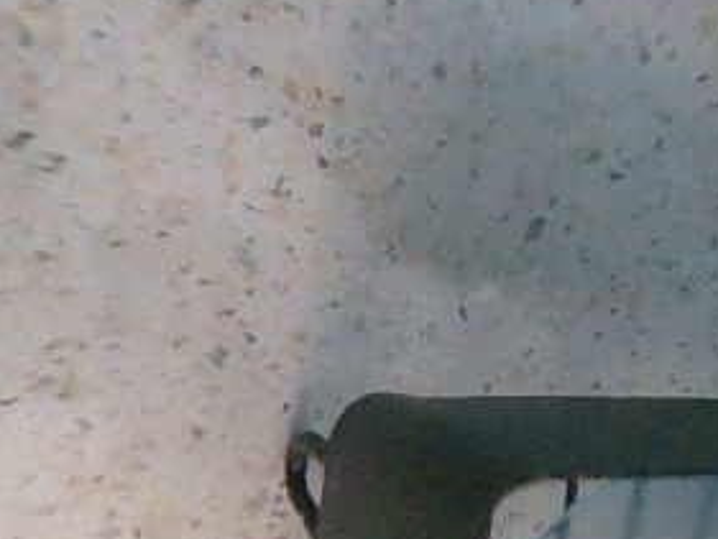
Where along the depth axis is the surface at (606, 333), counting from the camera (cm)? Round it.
22
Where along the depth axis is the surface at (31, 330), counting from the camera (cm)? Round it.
17
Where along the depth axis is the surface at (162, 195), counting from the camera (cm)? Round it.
18
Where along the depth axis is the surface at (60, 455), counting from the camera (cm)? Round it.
18
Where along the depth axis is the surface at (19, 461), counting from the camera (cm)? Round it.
17
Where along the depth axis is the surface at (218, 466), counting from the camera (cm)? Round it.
19
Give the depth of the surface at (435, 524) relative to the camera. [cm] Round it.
14
